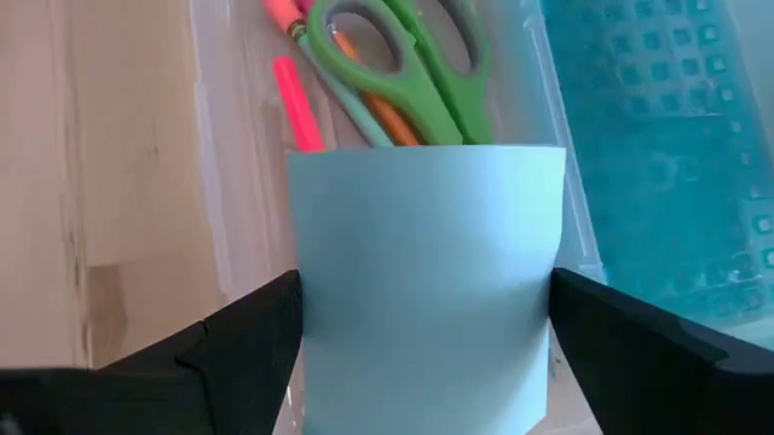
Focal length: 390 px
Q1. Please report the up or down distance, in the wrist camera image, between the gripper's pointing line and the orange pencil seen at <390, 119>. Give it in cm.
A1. 3.7 up

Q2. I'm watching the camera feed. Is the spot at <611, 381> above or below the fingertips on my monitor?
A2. below

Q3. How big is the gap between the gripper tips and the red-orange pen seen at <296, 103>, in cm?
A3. 10.5

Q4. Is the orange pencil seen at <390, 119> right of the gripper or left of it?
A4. left

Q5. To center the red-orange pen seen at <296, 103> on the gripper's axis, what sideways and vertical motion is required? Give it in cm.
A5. 5.3 left and 4.3 up

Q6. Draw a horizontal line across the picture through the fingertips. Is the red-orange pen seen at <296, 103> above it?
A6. yes

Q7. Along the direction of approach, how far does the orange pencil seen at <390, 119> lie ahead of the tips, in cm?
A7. 7.7

